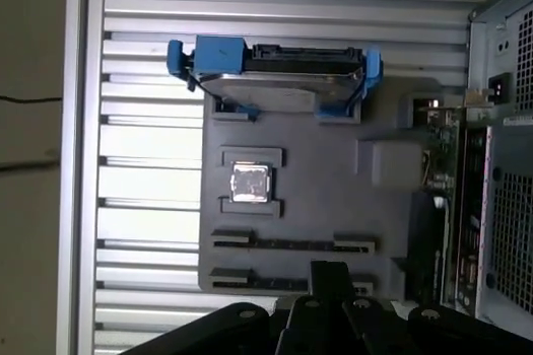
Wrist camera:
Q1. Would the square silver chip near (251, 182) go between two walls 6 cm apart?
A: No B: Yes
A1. B

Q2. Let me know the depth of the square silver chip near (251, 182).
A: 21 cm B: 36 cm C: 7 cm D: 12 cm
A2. B

